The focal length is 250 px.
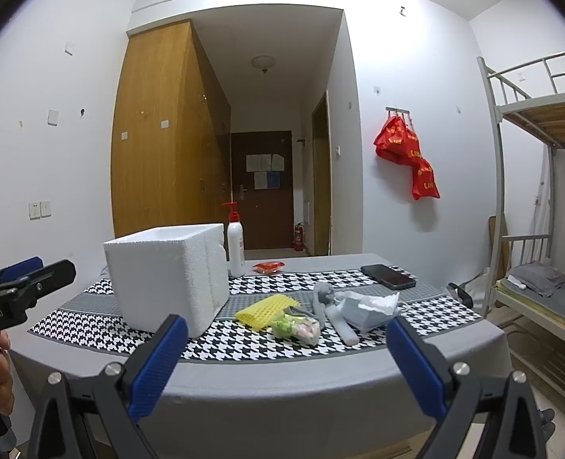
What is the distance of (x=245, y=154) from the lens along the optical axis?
13.241 ft

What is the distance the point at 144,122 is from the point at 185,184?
614 mm

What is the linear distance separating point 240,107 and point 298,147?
126.2cm

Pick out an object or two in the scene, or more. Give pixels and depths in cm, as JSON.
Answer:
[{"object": "pump bottle", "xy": [235, 248], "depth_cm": 62.9}, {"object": "foam box", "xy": [165, 279], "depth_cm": 33.1}, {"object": "checked cloth", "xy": [246, 350], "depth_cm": 31.9}, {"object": "table", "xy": [324, 397], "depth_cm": 23.1}]

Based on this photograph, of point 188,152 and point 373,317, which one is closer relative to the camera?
point 373,317

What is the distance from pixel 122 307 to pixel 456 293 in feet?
6.400

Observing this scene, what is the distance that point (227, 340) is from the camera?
34.4cm

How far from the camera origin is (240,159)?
159.08 inches

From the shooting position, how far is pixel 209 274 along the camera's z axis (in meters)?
0.406

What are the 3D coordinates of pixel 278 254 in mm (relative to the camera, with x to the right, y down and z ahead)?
(-66, 396, 3852)

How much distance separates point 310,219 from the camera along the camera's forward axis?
3.391 meters

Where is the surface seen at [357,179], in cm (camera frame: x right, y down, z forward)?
(52.6, -35.4, 163.5)

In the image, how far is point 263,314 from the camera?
39.3 centimetres

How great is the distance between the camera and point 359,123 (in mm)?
1514

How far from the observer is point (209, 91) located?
92.57 inches

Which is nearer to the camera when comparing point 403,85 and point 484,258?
point 403,85

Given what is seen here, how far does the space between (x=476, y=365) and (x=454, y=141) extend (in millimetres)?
1935

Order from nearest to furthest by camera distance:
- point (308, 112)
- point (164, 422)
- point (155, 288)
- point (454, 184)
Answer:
point (164, 422) → point (155, 288) → point (454, 184) → point (308, 112)
